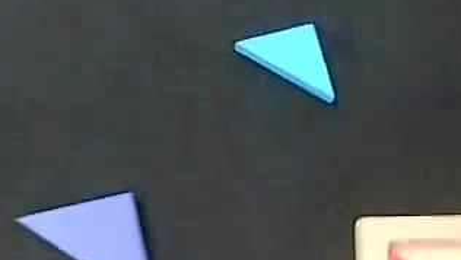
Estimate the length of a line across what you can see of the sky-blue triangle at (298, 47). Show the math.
Physical span ≈ 2.5 cm
Edges: (283, 74), (312, 24)
Apparent span = √((312 − 283)² + (74 − 24)²) = 58 px
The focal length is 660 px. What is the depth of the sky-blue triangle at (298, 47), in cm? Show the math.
Depth = focal length × physical span / apparent span = 660 × 2.5 / 58 = 28.4 cm
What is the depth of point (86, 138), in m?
0.279
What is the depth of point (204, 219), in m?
0.273
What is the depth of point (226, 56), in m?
0.283
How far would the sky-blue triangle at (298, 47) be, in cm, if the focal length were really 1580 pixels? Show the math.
Depth = focal length × physical span / apparent span = 1580 × 2.5 / 58 = 68.1 cm
